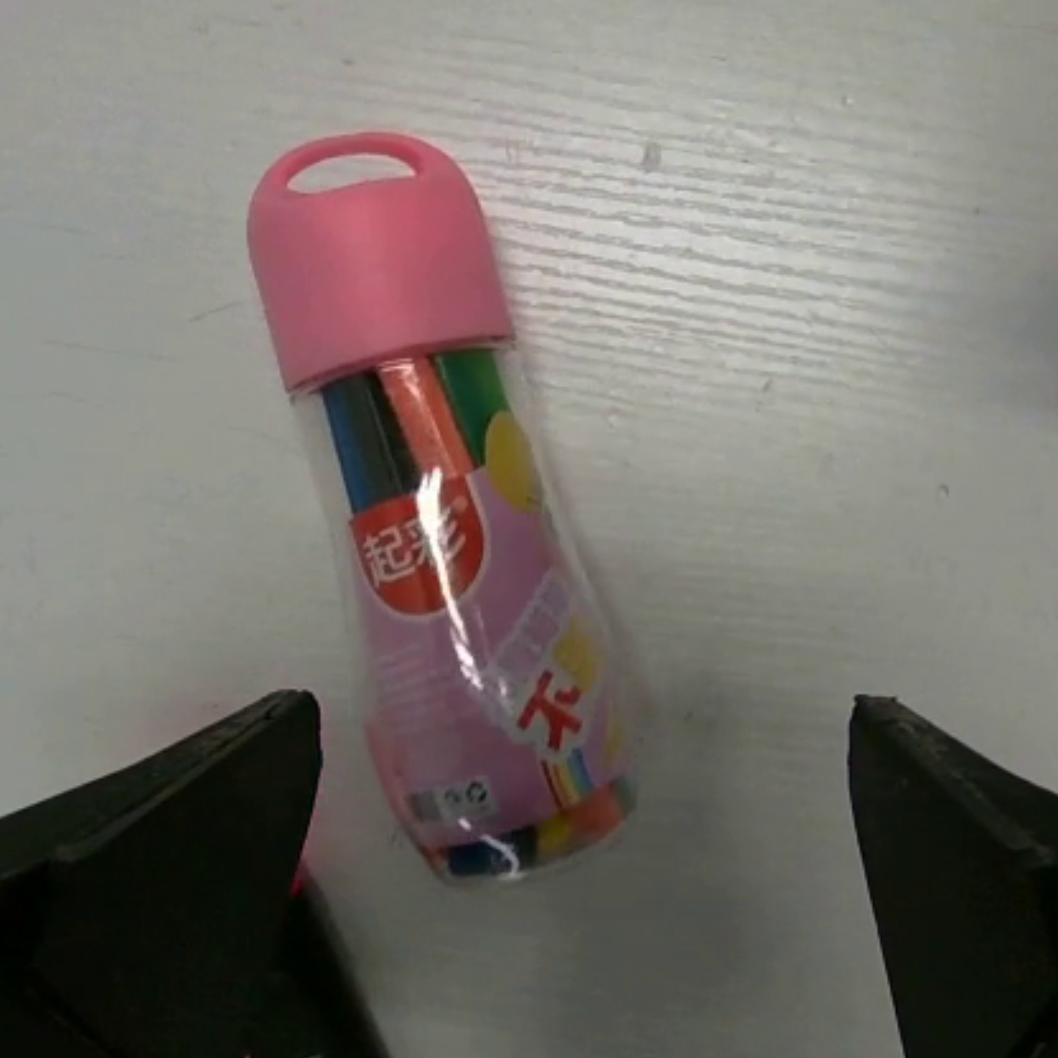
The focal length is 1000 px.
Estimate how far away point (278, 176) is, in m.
0.170
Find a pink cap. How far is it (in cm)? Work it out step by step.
Position in the image: (375, 270)
Opposite edges: (258, 278), (483, 222)
Apparent size = √((483 - 258)² + (278 - 222)²) = 232 px
Real size ≈ 4.0 cm
Depth = focal length × real size / apparent size = 1000 × 4.0 / 232 = 17.2 cm
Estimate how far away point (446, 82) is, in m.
0.195
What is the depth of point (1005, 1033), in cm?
8.8
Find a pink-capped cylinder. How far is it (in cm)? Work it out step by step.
Position in the image: (494, 728)
Opposite edges: (319, 141), (540, 866)
Apparent size = √((540 - 319)² + (866 - 141)²) = 758 px
Real size ≈ 13.4 cm
Depth = focal length × real size / apparent size = 1000 × 13.4 / 758 = 17.7 cm
